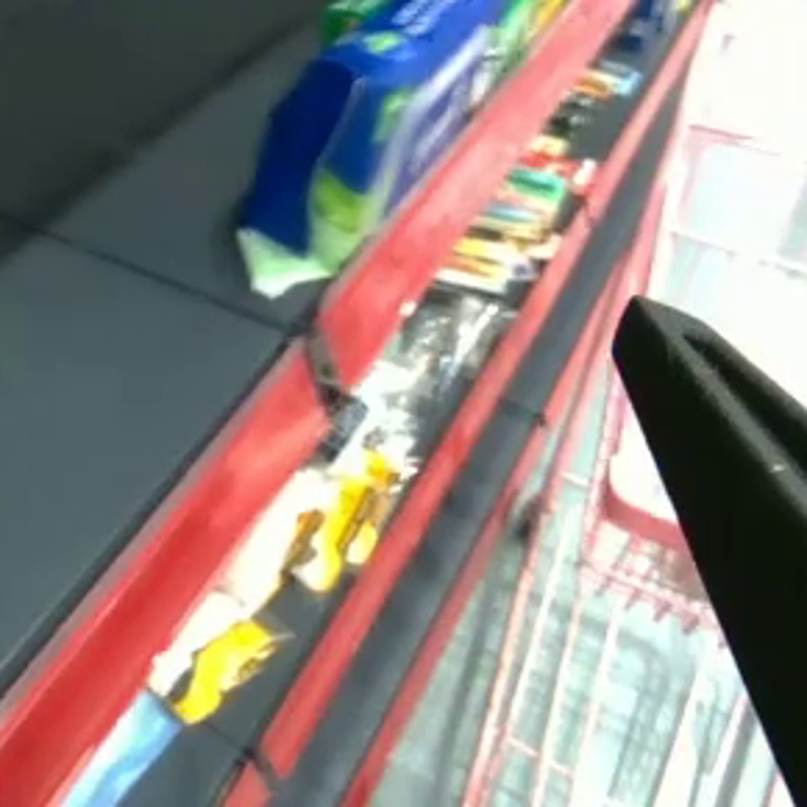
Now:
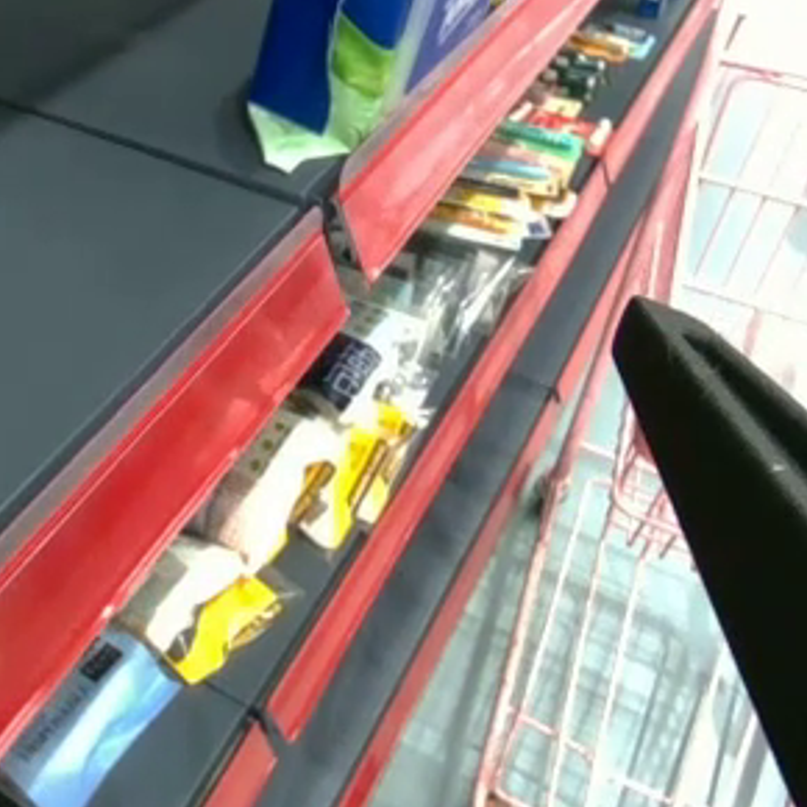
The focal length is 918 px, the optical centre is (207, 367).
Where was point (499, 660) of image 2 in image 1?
[487, 681]
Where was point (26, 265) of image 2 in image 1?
[43, 396]
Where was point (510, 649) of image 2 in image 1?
[497, 671]
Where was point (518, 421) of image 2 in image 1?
[508, 445]
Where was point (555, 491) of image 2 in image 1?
[540, 515]
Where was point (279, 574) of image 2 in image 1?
[273, 617]
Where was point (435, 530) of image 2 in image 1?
[426, 557]
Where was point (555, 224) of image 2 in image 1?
[539, 265]
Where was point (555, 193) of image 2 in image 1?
[539, 235]
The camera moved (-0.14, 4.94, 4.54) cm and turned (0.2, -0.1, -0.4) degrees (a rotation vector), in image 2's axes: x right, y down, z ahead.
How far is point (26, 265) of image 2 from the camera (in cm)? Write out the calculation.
Same point in image 1: (43, 396)
Lens distortion: small
Corrected for the turn = (43, 396) rotated by (-0.2, 0.1, 0.4) degrees = (44, 398)
Shift in y = 398 - 265 = 133 px
Pixels from centre = 398 - 367 = 31 px
Depth = (focal length * move down - pixels from centre * move ahead) / shift = (918 * 4.94 - 31 * 4.54) / 133 = (4534.92 - 140.74) / 133 = 4394.18 / 133 = 33.0 cm
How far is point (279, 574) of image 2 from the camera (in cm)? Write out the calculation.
Same point in image 1: (273, 617)
Lens distortion: small
Corrected for the turn = (273, 617) rotated by (-0.2, 0.1, 0.4) degrees = (273, 621)
Shift in y = 621 - 574 = 47 px
Pixels from centre = 621 - 367 = 254 px
Depth = (focal length * move down - pixels from centre * move ahead) / shift = (918 * 4.94 - 254 * 4.54) / 47 = (4534.92 - 1153.16) / 47 = 3381.76 / 47 = 72.0 cm
